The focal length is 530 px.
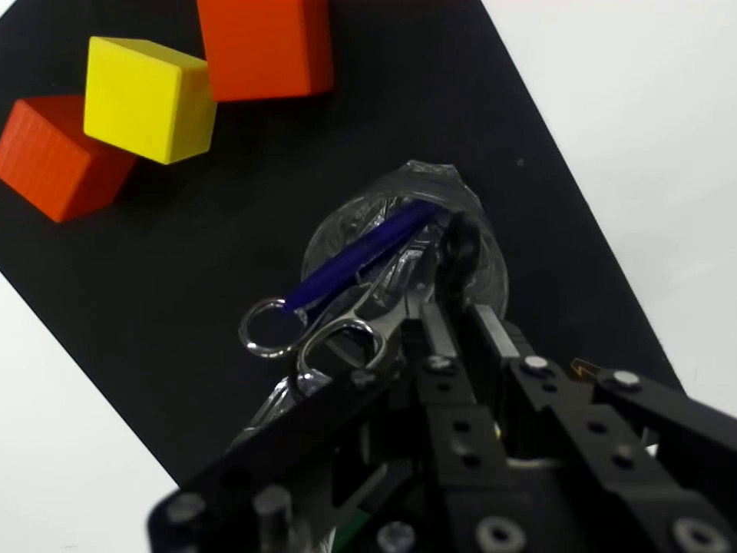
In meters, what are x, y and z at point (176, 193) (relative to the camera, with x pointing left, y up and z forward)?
(0.123, 0.053, 0.331)

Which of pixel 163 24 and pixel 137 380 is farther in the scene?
pixel 137 380

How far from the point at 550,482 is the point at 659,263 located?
0.246m

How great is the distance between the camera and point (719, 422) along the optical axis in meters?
0.107

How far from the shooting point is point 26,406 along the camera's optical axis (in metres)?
0.431

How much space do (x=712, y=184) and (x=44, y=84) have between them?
38.7 cm

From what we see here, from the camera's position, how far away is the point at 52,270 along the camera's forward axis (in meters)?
0.372

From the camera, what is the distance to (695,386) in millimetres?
319

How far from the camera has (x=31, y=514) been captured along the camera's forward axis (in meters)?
0.484

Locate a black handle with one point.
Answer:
[460,256]

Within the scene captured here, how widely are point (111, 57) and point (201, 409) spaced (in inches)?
9.94

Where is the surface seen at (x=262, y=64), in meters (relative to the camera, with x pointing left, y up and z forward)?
(0.049, 0.098, 0.242)

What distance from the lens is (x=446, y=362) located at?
12.7 cm

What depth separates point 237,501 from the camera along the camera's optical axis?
8.3cm

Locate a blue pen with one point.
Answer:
(361,253)

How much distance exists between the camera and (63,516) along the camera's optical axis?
0.476 m

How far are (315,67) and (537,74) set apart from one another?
0.114 meters

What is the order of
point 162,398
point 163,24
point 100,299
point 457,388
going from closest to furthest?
point 457,388, point 163,24, point 100,299, point 162,398

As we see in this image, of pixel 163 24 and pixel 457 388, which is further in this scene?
pixel 163 24
